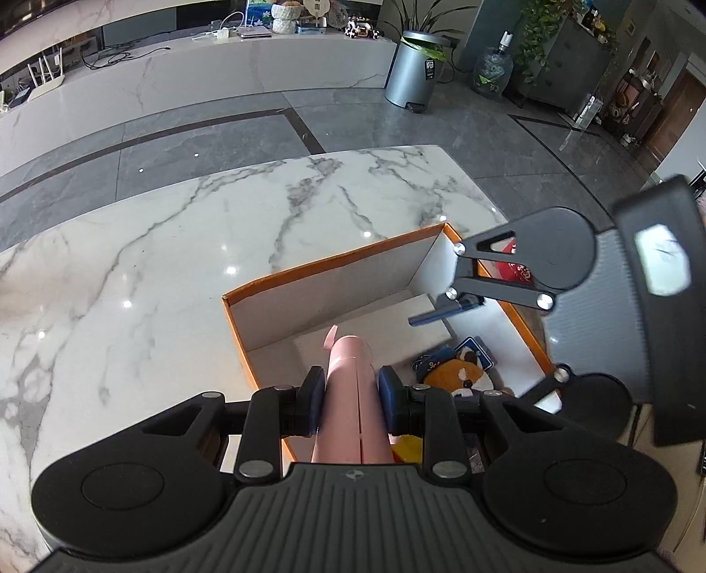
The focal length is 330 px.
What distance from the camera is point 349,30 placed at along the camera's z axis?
4.200 ft

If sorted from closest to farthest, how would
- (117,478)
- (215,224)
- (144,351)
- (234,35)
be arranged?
(117,478) → (144,351) → (215,224) → (234,35)

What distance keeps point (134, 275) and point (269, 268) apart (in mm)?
166

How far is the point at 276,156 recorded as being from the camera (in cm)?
109.5

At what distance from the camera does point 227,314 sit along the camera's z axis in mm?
206

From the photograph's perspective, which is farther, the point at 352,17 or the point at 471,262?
the point at 352,17

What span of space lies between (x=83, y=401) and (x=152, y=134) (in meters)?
1.265

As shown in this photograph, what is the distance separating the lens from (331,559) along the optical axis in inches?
1.44

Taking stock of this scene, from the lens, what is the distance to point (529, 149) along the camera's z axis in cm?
164.7

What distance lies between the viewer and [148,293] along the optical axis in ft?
1.038

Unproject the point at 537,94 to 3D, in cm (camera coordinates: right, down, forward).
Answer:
(150.3, -162.7, 200.5)

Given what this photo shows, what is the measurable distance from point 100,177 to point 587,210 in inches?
91.23

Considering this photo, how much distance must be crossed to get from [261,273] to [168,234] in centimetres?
13.9

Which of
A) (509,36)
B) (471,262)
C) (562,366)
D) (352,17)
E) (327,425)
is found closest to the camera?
(327,425)

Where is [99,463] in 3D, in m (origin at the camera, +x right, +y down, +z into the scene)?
(-0.054, 0.036, 0.047)

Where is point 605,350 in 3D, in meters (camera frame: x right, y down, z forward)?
(0.127, 0.029, 0.128)

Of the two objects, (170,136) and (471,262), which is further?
(170,136)

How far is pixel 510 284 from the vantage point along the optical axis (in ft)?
0.570

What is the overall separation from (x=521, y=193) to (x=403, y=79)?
2.665 ft

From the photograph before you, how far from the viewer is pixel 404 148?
0.561m

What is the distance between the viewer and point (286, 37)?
1.152 metres

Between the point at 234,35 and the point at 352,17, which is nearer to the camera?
the point at 234,35

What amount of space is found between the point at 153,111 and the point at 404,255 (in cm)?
149.4
